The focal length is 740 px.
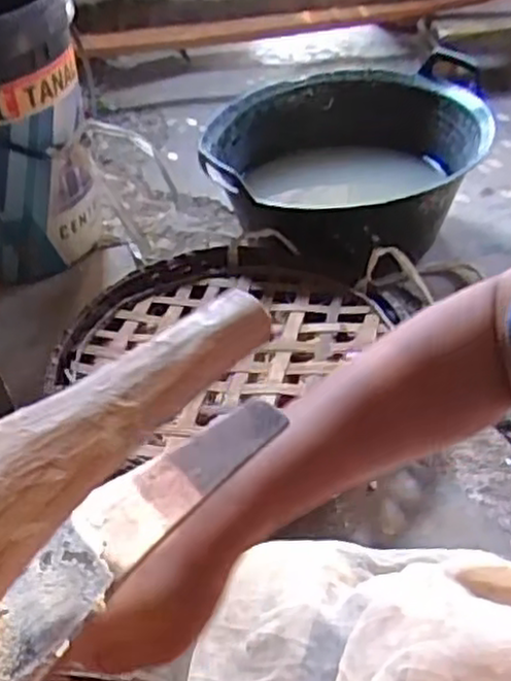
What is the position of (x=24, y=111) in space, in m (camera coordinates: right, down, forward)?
(-0.336, -0.322, 1.133)

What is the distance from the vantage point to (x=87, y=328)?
1028mm

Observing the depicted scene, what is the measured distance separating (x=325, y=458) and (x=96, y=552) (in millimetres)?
178

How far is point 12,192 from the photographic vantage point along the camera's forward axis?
1.154 metres

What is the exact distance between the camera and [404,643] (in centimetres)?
48.1

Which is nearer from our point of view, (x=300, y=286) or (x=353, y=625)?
(x=353, y=625)

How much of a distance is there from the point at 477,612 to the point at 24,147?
91.6 centimetres

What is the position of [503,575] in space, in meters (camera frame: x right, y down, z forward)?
(0.195, 0.185, 0.572)

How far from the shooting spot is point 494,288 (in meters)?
0.466

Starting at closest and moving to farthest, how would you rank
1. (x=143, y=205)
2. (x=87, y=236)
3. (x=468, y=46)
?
(x=87, y=236) < (x=143, y=205) < (x=468, y=46)

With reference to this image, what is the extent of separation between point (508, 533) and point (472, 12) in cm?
127.5

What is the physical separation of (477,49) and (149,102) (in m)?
0.724

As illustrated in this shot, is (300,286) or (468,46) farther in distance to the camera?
(468,46)

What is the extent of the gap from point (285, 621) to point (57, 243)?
861 millimetres

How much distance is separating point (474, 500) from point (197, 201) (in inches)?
33.01

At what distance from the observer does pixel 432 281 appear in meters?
1.172

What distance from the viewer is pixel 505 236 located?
124.0 centimetres

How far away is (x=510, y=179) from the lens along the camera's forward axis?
1432 mm

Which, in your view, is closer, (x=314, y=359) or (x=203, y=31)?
(x=314, y=359)

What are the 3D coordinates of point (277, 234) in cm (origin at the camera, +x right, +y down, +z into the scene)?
(3.0, -14.6, 112.4)

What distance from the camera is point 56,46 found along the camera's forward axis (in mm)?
1147

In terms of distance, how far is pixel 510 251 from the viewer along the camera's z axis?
121.3 cm

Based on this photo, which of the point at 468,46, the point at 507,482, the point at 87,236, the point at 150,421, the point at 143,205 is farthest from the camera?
the point at 468,46
